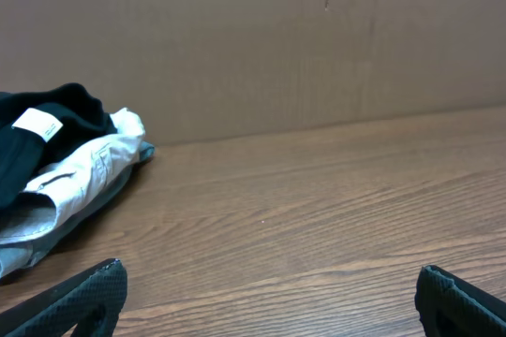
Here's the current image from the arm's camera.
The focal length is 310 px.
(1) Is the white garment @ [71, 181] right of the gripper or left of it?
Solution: Left
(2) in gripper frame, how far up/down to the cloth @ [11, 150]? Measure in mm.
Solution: Down by 34 mm
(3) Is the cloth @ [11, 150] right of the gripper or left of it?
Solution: Left
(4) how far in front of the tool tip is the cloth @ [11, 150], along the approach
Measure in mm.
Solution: Approx. 186 mm
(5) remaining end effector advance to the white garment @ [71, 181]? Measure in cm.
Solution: Approx. 20.0 cm
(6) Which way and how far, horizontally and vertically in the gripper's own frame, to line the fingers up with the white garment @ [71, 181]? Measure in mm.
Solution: Left by 206 mm and down by 74 mm
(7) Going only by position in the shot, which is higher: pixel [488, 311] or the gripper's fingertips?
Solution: The gripper's fingertips
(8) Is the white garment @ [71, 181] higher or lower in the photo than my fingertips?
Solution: Higher
